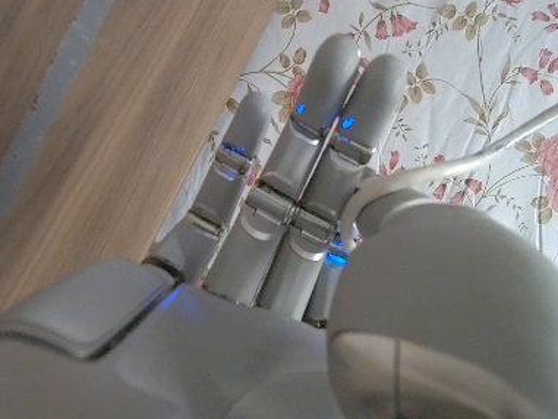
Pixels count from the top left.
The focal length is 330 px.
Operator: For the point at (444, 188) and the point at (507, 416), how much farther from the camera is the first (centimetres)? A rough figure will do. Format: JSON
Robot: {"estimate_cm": 42}
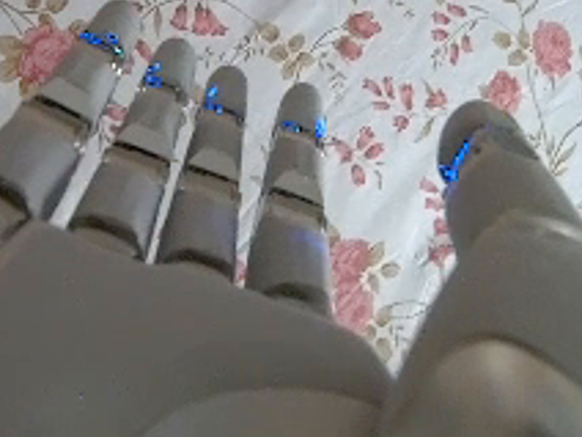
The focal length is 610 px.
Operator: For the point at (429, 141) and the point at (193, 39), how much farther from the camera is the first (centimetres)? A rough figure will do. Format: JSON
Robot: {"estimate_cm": 10}
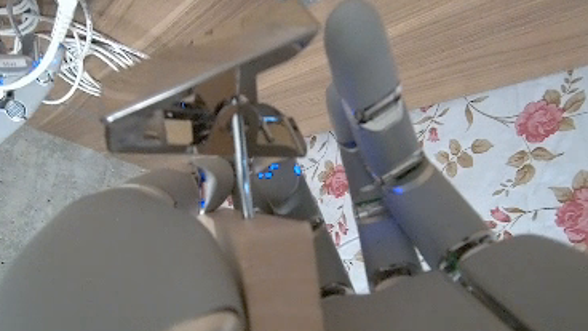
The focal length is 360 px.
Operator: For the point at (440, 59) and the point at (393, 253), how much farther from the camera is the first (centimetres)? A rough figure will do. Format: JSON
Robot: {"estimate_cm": 36}
